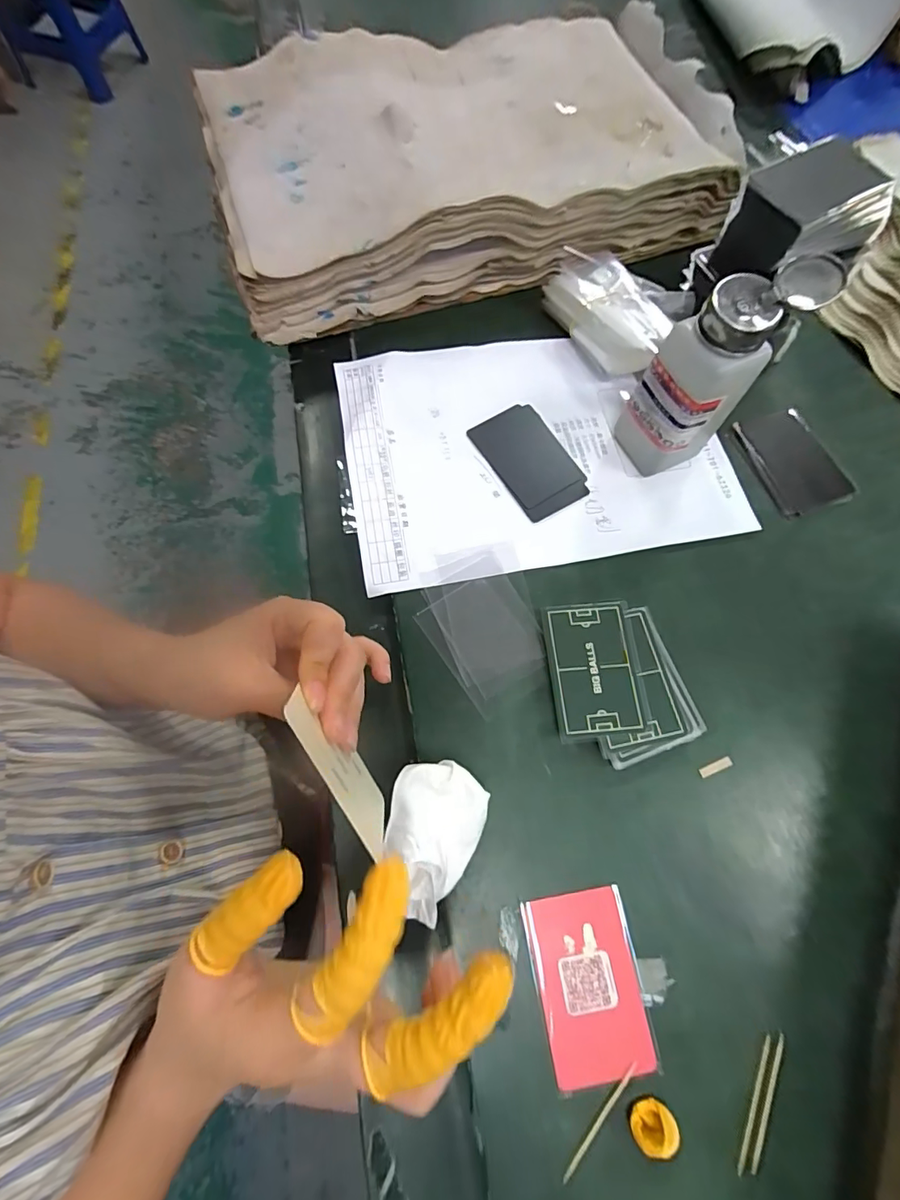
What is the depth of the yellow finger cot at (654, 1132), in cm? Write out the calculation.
Endpoints: (653, 1096), (653, 1160)
Real size ≈ 3.1 cm
Apparent size = 1160 − 1096 = 64 px
Focal length ≈ 480 px
Distance from the camera = focal length × real size ÷ apparent size = 480 × 3.1 ÷ 64 = 23.2 cm
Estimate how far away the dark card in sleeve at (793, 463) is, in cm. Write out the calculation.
Endpoints: (763, 415), (821, 508)
Real size ≈ 8.8 cm
Apparent size = √((821 − 763)² + (508 − 415)²) = 110 px
Distance from the camera = focal length × real size ÷ apparent size = 480 × 8.8 ÷ 110 = 38.4 cm
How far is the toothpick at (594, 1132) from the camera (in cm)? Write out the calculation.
Endpoints: (633, 1065), (563, 1182)
Real size ≈ 6.9 cm
Apparent size = √((633 − 563)² + (1182 − 1065)²) = 136 px
Distance from the camera = focal length × real size ÷ apparent size = 480 × 6.9 ÷ 136 = 24.4 cm
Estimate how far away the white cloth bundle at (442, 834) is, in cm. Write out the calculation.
Endpoints: (461, 765), (408, 920)
Real size ≈ 9.2 cm
Apparent size = √((461 − 408)² + (920 − 765)²) = 164 px
Distance from the camera = focal length × real size ÷ apparent size = 480 × 9.2 ÷ 164 = 26.9 cm
